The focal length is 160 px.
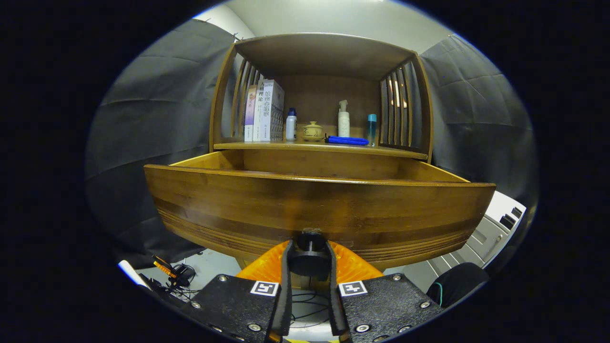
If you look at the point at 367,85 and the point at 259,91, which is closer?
the point at 259,91

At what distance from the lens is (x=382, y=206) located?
5.37 inches

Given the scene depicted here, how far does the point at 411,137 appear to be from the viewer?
384 mm

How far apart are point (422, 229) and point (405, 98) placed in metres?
0.478

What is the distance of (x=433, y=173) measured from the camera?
0.819ft

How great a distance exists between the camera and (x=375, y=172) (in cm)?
43.5

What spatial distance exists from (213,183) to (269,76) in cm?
70.1

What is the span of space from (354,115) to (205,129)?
0.877 m

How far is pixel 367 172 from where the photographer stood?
43.6 cm

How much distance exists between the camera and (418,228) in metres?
0.143

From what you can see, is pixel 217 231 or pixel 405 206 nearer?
pixel 405 206

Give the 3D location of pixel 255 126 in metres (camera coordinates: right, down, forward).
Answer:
(-0.183, -0.201, 0.485)

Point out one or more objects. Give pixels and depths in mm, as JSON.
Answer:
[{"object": "shelf", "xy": [267, 145], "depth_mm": 320}]

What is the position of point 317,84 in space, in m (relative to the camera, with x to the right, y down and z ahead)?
(0.035, -0.474, 0.575)

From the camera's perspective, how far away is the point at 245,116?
0.466 metres

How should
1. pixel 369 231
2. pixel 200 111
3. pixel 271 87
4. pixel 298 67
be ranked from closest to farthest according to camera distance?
pixel 369 231, pixel 271 87, pixel 298 67, pixel 200 111

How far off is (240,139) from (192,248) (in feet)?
2.913

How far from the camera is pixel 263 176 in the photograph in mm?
135
